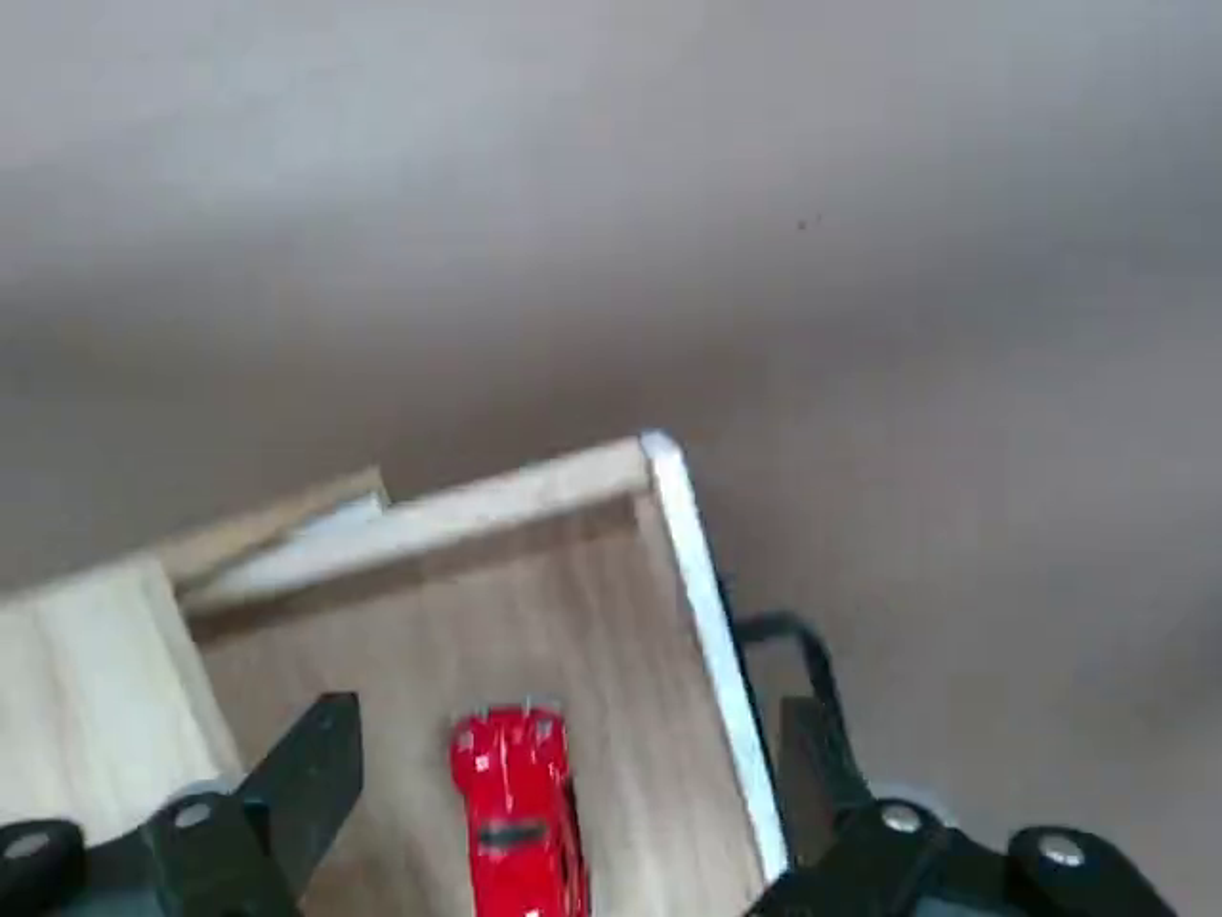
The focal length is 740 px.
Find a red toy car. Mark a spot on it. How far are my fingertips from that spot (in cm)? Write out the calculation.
Where the fingertips would meet: at (575, 709), depth ~ 15.6 cm
Red toy car: at (506, 749), depth ~ 29.1 cm
Ahead = object depth - fingertip depth = 29.1 - 15.6 = 13.5 cm
Right of the fingertips ~ -3.4 cm
Down from the fingertips ~ 6.0 cm
Total distance = sqrt(ahead**2 + right**2 + down**2) = sqrt(13.5**2 + (-3.4)**2 + 6.0**2) = 15.2 cm
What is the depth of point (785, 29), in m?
0.382
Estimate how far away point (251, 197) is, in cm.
40.2
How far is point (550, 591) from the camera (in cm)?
30.3
